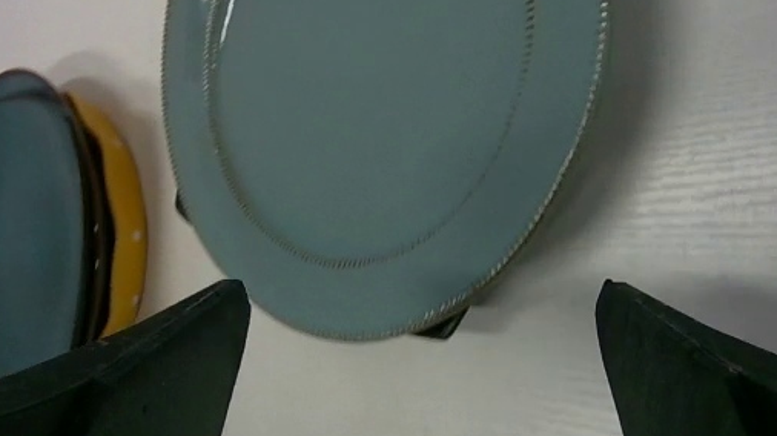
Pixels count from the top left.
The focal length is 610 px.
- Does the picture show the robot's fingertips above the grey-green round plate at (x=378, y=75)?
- No.
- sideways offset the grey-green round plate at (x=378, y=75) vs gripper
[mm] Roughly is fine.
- 16 mm left.
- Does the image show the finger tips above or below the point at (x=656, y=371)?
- Above.
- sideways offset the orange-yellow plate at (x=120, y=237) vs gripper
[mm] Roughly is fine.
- 165 mm left.
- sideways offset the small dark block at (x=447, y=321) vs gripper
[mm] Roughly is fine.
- 10 mm right.
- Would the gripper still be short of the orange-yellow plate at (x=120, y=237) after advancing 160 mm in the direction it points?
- No.
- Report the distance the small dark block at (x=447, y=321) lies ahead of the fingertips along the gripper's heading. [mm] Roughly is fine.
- 24 mm.
